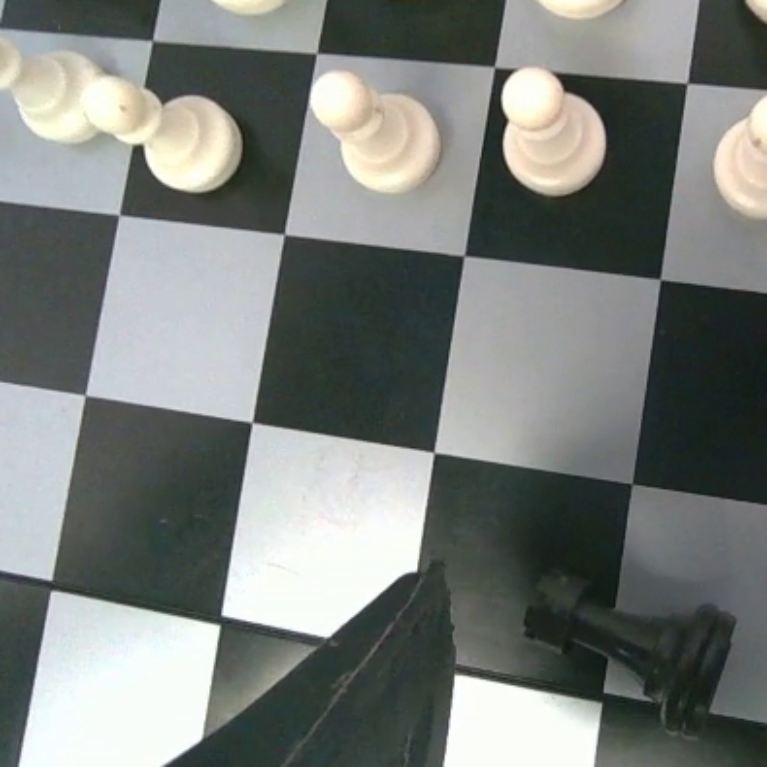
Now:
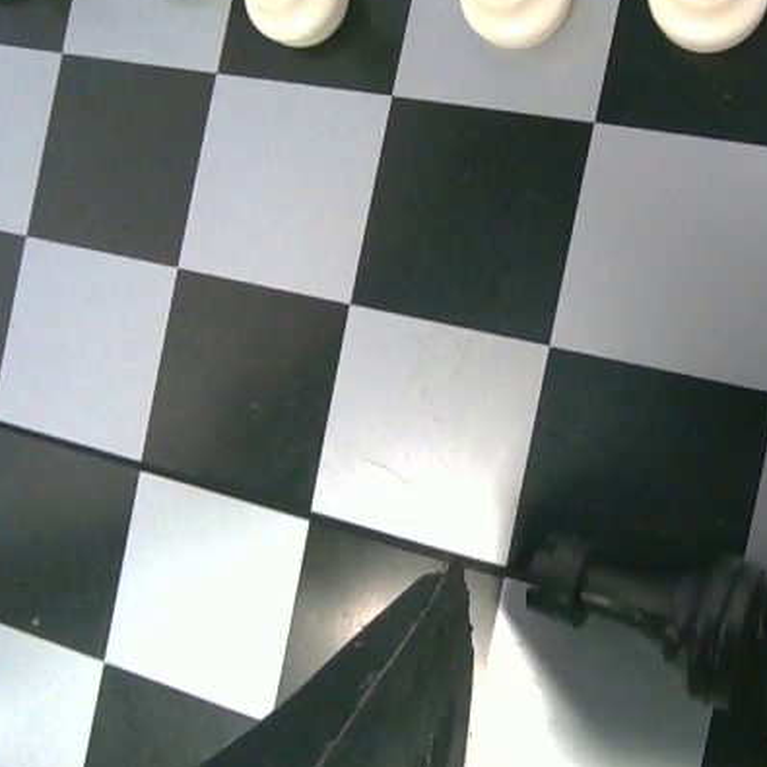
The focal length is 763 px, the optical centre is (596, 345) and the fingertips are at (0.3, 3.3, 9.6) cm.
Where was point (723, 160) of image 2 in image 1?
[575, 285]
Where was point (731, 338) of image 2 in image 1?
[590, 438]
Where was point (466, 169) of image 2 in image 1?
[354, 299]
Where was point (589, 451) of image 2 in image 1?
[474, 543]
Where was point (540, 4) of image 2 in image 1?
[412, 160]
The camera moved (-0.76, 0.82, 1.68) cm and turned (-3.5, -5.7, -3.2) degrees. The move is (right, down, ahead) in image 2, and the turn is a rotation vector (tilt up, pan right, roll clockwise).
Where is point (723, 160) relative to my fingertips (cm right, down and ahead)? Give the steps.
Same point in image 1: (575, 285)
Lens distortion: small
Without the rotation = (575, 285) rotated by (3.5, 5.7, 3.2) degrees = (656, 239)
Disparity in y = 239 − 160 = 79 px
Pixels from centre = 239 − 345 = -106 px
Depth = (focal length × move down − pixels from centre × move ahead) ÷ disparity = (763 × 0.82 − (-106) × 1.68) ÷ 79 = (625.66 − (-178.08)) ÷ 79 = 803.74 ÷ 79 = 10.2 cm
Right of the camera = (x − centre x) × depth ÷ focal length = (723 − 596) × 10.2 ÷ 763 = 1.7 cm
Down from the camera = (y − centre y) × depth ÷ focal length = (160 − 345) × 10.2 ÷ 763 = -2.5 cm
Offset = (right, down, depth) − fingertips = (1.7, -2.5, 10.2) − (0.3, 3.3, 9.6) = (1.4, -5.8, 0.6) cm
Is that point where the fingertips would close? no
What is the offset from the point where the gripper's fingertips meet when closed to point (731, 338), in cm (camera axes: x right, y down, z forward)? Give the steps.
Same point in image 1: (590, 438)
Lens distortion: small
Without the rotation = (590, 438) rotated by (3.5, 5.7, 3.2) degrees = (662, 393)
Disparity in x = 662 − 731 = -69 px
Pixels from centre = 662 − 596 = 66 px
Depth = (focal length × move right − pixels from centre × move ahead) ÷ disparity = (763 × (-0.76) − 66 × 1.68) ÷ (-69) = (-579.88 − 110.88) ÷ (-69) = -690.76 ÷ (-69) = 10.0 cm
Right of the camera = (x − centre x) × depth ÷ focal length = (731 − 596) × 10.0 ÷ 763 = 1.8 cm
Down from the camera = (y − centre y) × depth ÷ focal length = (338 − 345) × 10.0 ÷ 763 = -0.1 cm
Offset = (right, down, depth) − fingertips = (1.8, -0.1, 10.0) − (0.3, 3.3, 9.6) = (1.5, -3.4, 0.4) cm
Is that point where the fingertips would close? no
